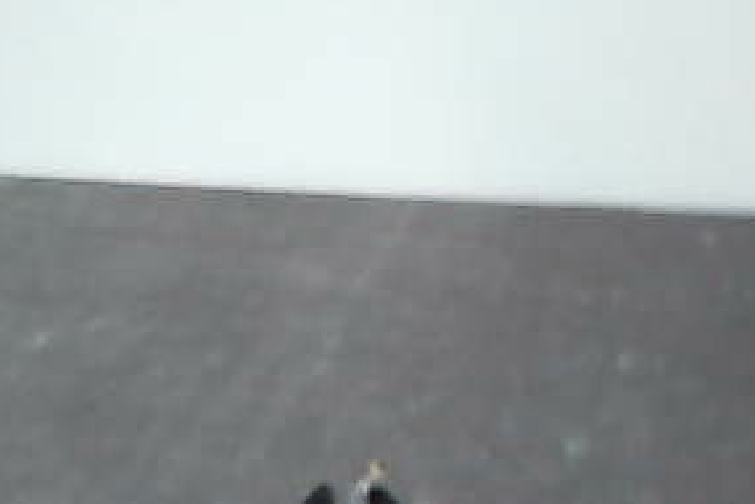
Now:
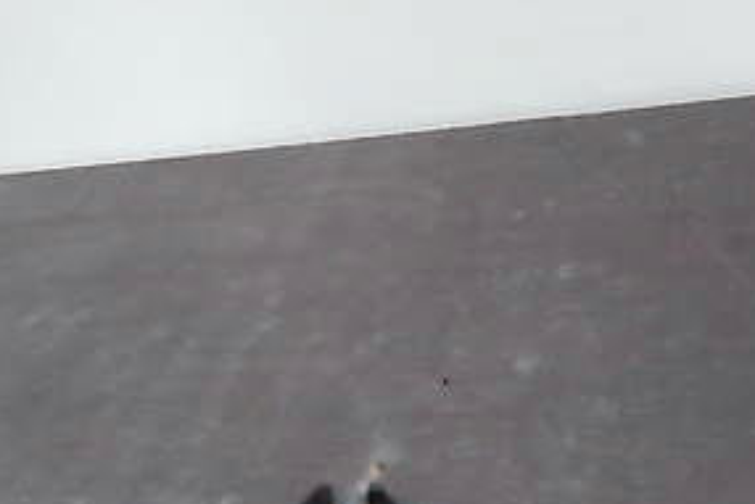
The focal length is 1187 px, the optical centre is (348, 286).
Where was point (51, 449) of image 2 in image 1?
[97, 457]
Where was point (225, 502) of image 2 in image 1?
out of view
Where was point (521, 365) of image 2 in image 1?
[570, 448]
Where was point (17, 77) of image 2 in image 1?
[113, 90]
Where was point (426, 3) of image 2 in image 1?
[522, 79]
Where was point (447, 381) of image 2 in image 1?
[495, 451]
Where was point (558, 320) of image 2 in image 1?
[613, 409]
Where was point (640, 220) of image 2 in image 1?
[705, 322]
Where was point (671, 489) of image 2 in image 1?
out of view
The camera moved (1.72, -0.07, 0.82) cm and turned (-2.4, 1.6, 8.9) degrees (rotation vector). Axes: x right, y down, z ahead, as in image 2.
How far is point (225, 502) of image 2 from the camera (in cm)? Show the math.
Match in image 1: out of view, so can't triangulate
Depth by eye ~ 53.7 cm
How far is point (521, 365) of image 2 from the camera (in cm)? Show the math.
Match in image 1: (570, 448)
Lens distortion: small
Without the rotation = (570, 448) rotated by (2.4, -1.6, -8.9) degrees = (553, 364)
Shift in x = 553 - 521 = 32 px
Pixels from centre = 553 - 348 = 205 px
Depth = (focal length * move right - pixels from centre * move ahead) / shift = (1187 * 1.72 - 205 * 0.82) / 32 = (2041.64 - 168.1) / 32 = 1873.54 / 32 = 58.5 cm
